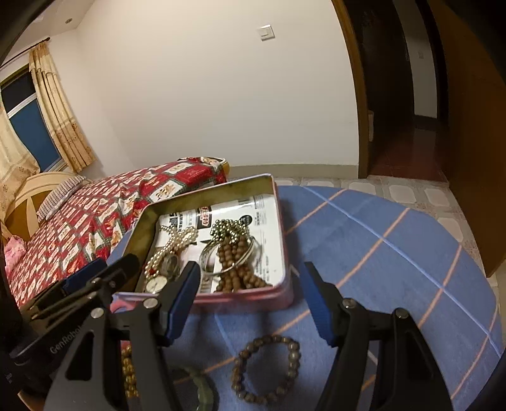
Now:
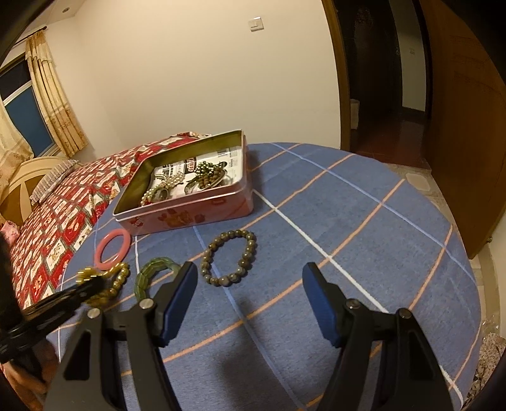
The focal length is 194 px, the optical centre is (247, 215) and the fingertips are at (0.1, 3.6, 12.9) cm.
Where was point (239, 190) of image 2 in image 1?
[279, 293]
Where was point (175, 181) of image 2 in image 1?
[186, 241]
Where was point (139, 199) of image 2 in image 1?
[143, 258]
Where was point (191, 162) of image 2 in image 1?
[205, 213]
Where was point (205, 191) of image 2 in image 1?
[232, 285]
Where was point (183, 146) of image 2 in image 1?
[193, 191]
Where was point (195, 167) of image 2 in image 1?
[210, 221]
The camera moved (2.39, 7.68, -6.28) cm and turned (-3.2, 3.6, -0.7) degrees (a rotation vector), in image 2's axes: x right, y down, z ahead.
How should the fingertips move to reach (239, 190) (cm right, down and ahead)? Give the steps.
Same point in image 1: (279, 293)
Lens distortion: small
Without the rotation = (279, 293) rotated by (3.2, -3.6, 0.7) degrees = (265, 280)
Shift in y = 280 − 190 = 90 px
Pixels from centre = 280 − 215 = 65 px
Depth = (focal length × move down − pixels from centre × move ahead) ÷ shift = (194 × 7.68 − 65 × (-6.28)) ÷ 90 = (1489.92 − (-408.2)) ÷ 90 = 1898.12 ÷ 90 = 21.1 cm
Right of the camera = (x − centre x) × depth ÷ focal length = (239 − 247) × 21.1 ÷ 194 = -0.9 cm
Down from the camera = (y − centre y) × depth ÷ focal length = (190 − 215) × 21.1 ÷ 194 = -2.7 cm
From the fingertips = (right, down, depth) − fingertips = (-0.9, -2.7, 21.1) − (0.1, 3.6, 12.9) = (-1.0, -6.3, 8.2) cm
If I closed now, would that point be between the fingertips? no
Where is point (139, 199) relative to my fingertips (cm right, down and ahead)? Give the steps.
Same point in image 1: (143, 258)
Lens distortion: too large to triangulate
Estimated depth ≈ 29.9 cm
Right of the camera ≈ -18.6 cm
Down from the camera ≈ -2.9 cm
From the fingertips = (right, down, depth) − fingertips = (-18.6, -2.9, 29.9) − (0.1, 3.6, 12.9) = (-18.7, -6.5, 17.0) cm
If I closed now, would that point be between the fingertips? no
